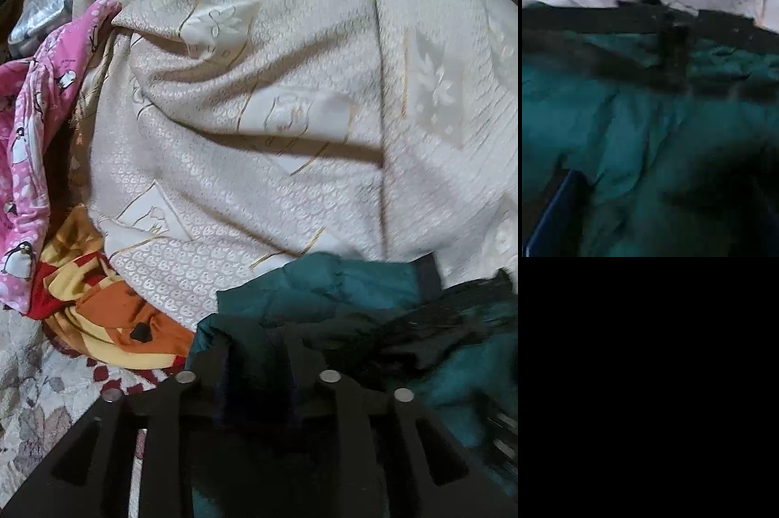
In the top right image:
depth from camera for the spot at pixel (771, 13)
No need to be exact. 177 millimetres
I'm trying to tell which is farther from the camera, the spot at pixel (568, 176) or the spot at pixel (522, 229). The spot at pixel (568, 176)
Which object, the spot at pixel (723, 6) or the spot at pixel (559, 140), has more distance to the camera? The spot at pixel (723, 6)
